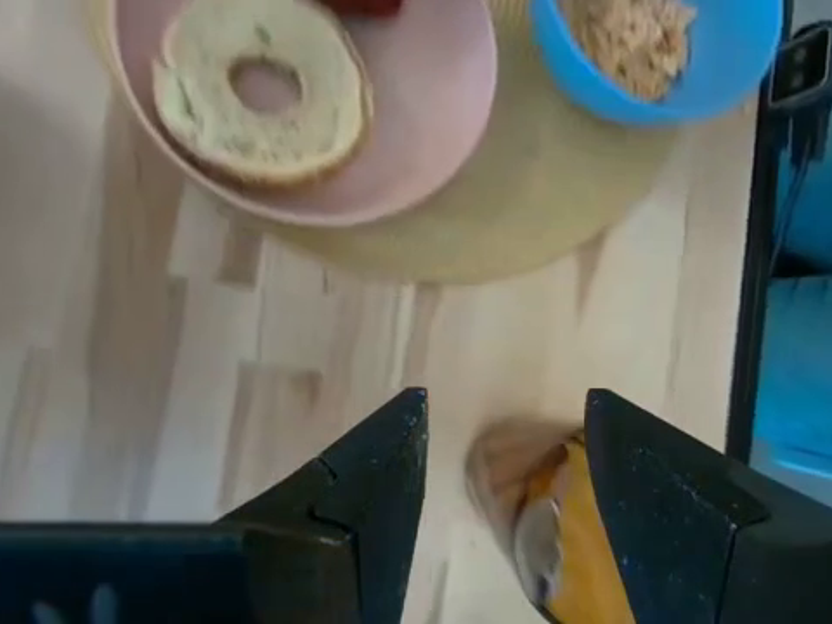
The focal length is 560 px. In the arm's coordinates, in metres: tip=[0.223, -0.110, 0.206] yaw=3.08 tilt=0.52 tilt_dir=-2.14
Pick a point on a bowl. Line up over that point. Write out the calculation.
Bowl: pixel (427, 49)
Where the gripper would land: (377, 386)
Offset right in the image ≈ 0.023 m
Offset up in the image ≈ 0.201 m
Image right, in the arm's axes = (cos(yaw), sin(yaw)) = (cos(3.08), sin(3.08)) = (-0.998, 0.062)
Image up, in the arm's axes = (-sin(yaw), cos(yaw)) = (-0.062, -0.998)
Move = offset right × image right + offset up × image up = 0.023 × (-0.998, 0.062) + 0.201 × (-0.062, -0.998) = (-0.035, -0.199) m
New position = tip + move = (0.223, -0.110) + (-0.035, -0.199) = (0.188, -0.309) m
Length of the move = √((-0.035)² + (-0.199)²) = 0.202 m
Lined up before moving (within 0.02 m)? 0.202 ≥ 0.02, so no
